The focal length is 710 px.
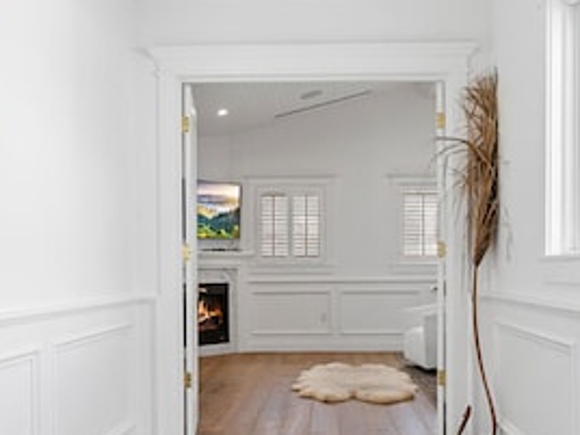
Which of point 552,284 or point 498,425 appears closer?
point 552,284

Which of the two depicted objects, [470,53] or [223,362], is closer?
[470,53]

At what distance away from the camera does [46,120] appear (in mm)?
2635

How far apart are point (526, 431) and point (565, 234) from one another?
35.3 inches

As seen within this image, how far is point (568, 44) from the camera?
111 inches

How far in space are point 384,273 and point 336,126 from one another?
186 cm

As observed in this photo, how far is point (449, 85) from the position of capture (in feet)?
12.5

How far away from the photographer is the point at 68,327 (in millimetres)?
2784

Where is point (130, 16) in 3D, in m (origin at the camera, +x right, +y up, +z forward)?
(-0.81, 1.02, 3.83)

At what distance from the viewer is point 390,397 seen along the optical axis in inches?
205

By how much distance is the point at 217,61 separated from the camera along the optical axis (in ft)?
12.6

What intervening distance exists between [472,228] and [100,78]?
6.40ft

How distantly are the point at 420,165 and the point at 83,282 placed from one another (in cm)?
618

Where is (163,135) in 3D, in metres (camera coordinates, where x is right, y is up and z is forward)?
(-0.66, 0.42, 3.83)

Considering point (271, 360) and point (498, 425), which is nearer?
point (498, 425)

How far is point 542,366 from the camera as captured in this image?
110 inches

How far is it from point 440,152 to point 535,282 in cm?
105

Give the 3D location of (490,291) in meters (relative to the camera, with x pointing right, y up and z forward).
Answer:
(1.03, -0.38, 3.59)

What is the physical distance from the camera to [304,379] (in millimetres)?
6155

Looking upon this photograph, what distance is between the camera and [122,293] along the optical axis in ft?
11.5

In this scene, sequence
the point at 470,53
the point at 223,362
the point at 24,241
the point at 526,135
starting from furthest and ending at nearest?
the point at 223,362, the point at 470,53, the point at 526,135, the point at 24,241

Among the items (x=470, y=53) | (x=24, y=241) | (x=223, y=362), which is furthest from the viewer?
(x=223, y=362)

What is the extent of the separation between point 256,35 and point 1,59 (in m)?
1.78
